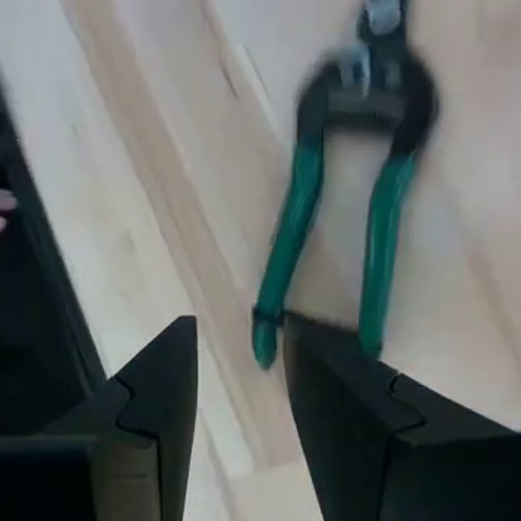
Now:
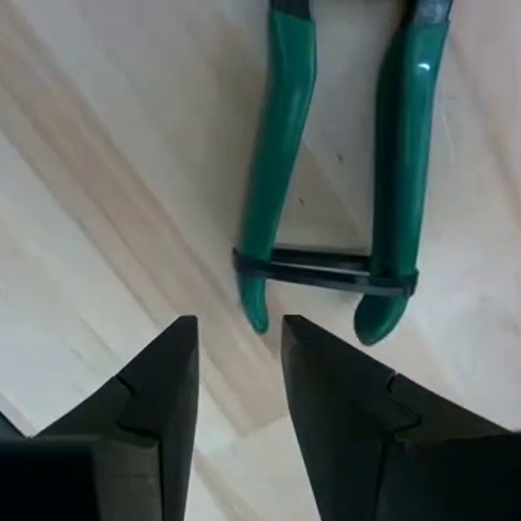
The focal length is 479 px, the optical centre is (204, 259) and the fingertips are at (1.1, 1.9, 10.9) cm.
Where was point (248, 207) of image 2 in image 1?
[269, 275]
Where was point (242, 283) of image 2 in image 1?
[254, 331]
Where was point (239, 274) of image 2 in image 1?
[254, 322]
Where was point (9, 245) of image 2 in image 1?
[137, 277]
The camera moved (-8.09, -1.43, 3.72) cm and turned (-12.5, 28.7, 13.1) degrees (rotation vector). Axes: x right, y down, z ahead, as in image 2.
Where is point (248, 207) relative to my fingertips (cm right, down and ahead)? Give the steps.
Same point in image 1: (269, 275)
Lens distortion: small
Corrected for the turn = (269, 275) rotated by (12.5, -28.7, -13.1) degrees = (10, 179)
Parallax in x = 10 - 248 = -238 px
Pixels from centre = 10 - 204 = -194 px
Depth = (focal length * move right - pixels from centre * move ahead) / parallax = (479 * (-8.09) - (-194) * 3.72) / (-238) = (-3875.11 - (-721.68)) / (-238) = -3153.43 / (-238) = 13.2 cm
Right of the camera = (x - centre x) * depth / focal length = (248 - 204) * 13.2 / 479 = 1.2 cm
Down from the camera = (y - centre y) * depth / focal length = (207 - 259) * 13.2 / 479 = -1.4 cm
Offset = (right, down, depth) - fingertips = (1.2, -1.4, 13.2) - (1.1, 1.9, 10.9) = (0.1, -3.3, 2.3) cm
Is that point where the fingertips would close? no
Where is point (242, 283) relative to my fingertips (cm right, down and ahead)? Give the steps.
Same point in image 1: (254, 331)
Lens distortion: small
Corrected for the turn = (254, 331) rotated by (12.5, -28.7, -13.1) degrees = (9, 241)
Parallax in x = 9 - 242 = -233 px
Pixels from centre = 9 - 204 = -195 px
Depth = (focal length * move right - pixels from centre * move ahead) / parallax = (479 * (-8.09) - (-195) * 3.72) / (-233) = (-3875.11 - (-725.4)) / (-233) = -3149.71 / (-233) = 13.5 cm
Right of the camera = (x - centre x) * depth / focal length = (242 - 204) * 13.5 / 479 = 1.1 cm
Down from the camera = (y - centre y) * depth / focal length = (283 - 259) * 13.5 / 479 = 0.7 cm
Offset = (right, down, depth) - fingertips = (1.1, 0.7, 13.5) - (1.1, 1.9, 10.9) = (0.0, -1.2, 2.6) cm
Is that point where the fingertips would close? no
